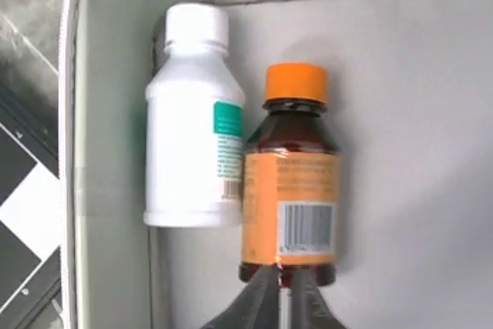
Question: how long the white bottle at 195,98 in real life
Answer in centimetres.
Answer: around 10.1 centimeters

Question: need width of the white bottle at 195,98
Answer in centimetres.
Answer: About 4.1 centimeters.

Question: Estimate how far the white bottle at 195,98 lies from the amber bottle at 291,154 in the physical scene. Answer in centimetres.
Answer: Approximately 5.0 centimeters.

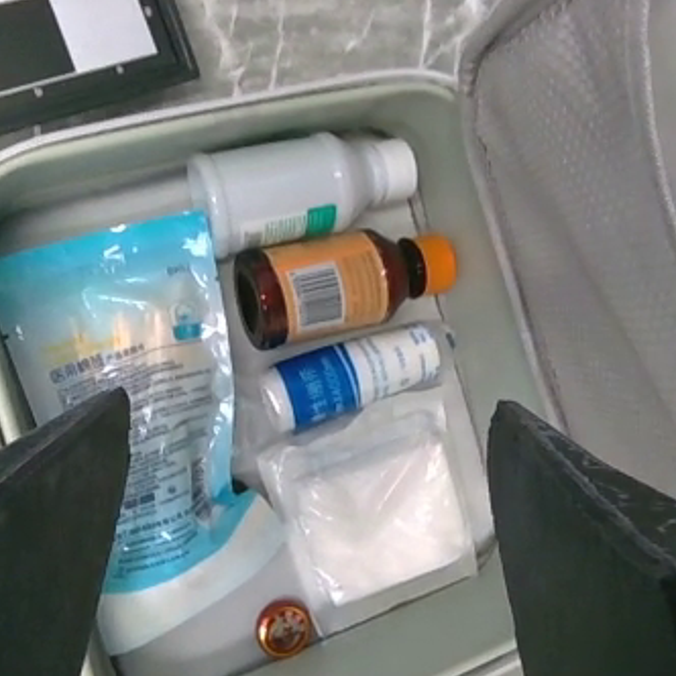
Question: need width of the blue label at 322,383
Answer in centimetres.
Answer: About 3.2 centimeters.

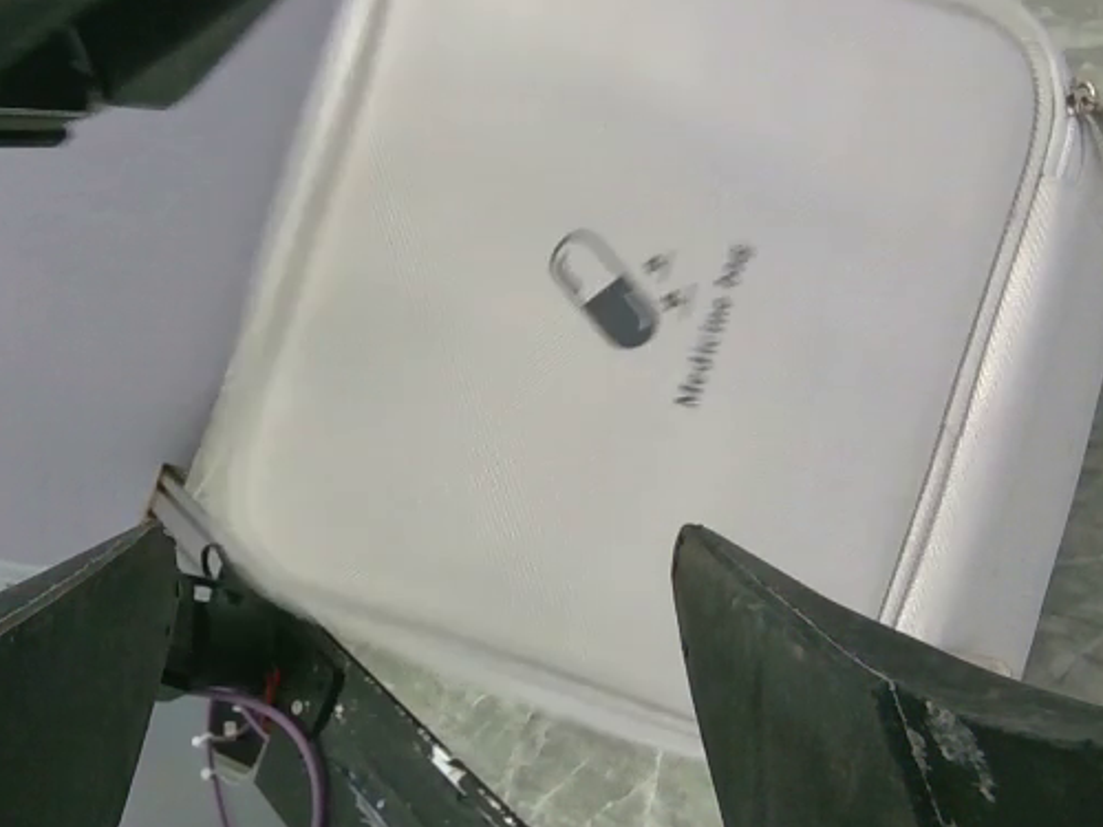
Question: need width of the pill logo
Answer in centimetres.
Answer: About 1.9 centimeters.

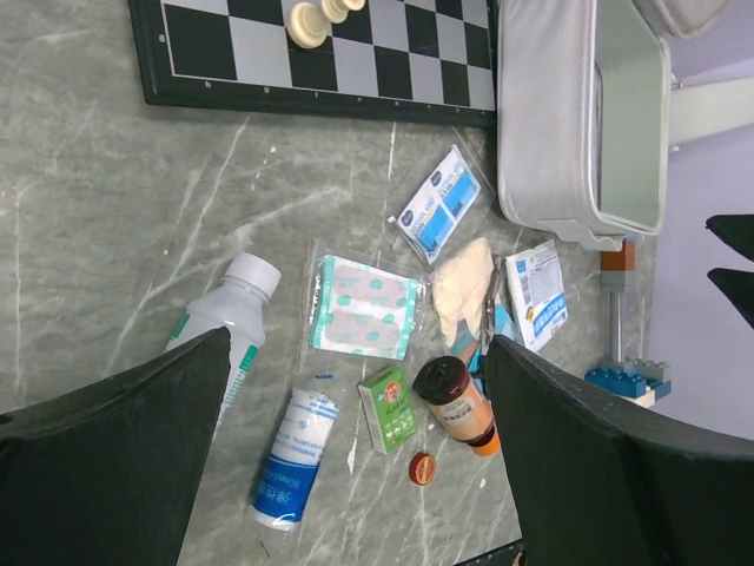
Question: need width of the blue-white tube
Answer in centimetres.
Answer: About 3.0 centimeters.

